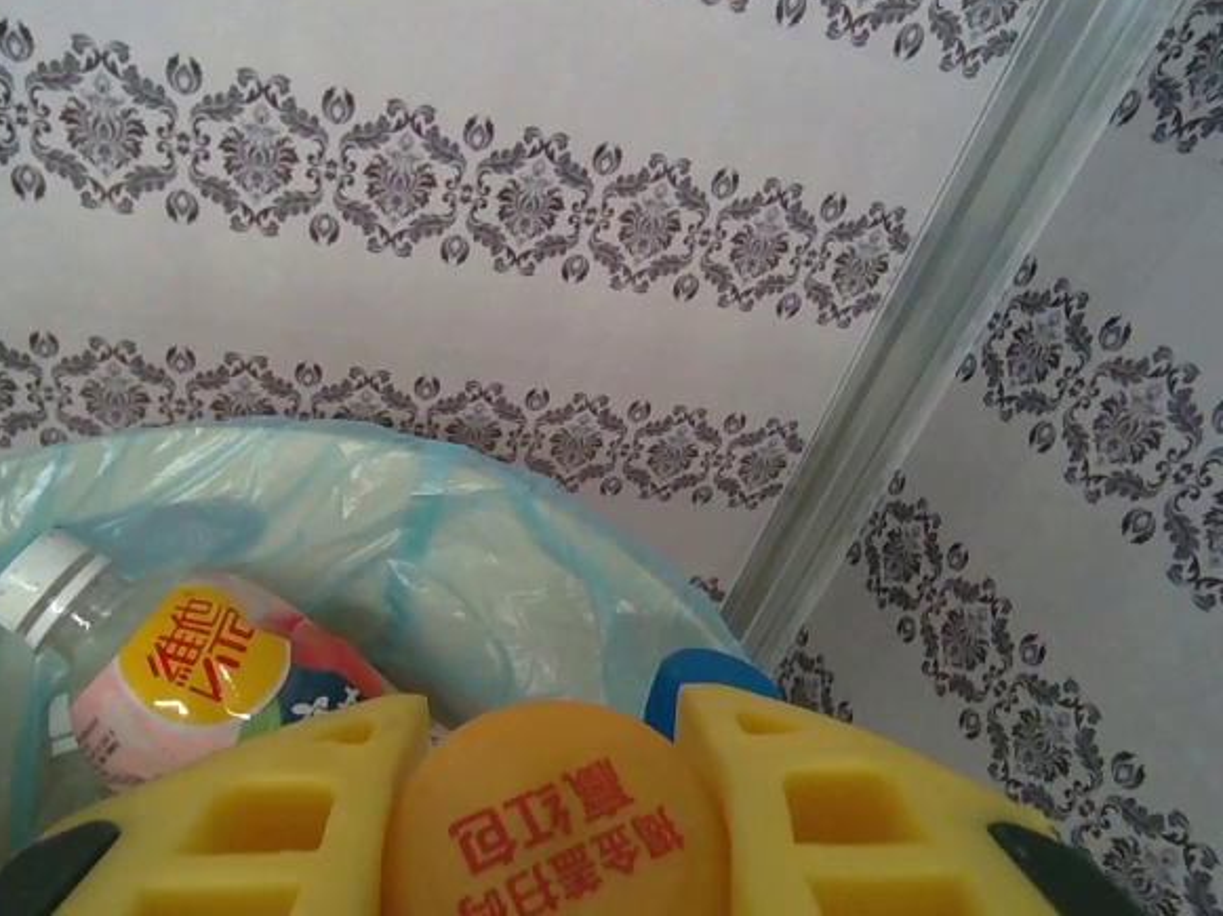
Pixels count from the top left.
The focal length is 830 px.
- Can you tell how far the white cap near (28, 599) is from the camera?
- ~22.7 cm
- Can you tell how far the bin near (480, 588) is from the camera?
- ~28.1 cm
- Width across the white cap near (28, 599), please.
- ~1.9 cm
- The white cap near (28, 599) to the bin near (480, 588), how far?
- ~13.3 cm
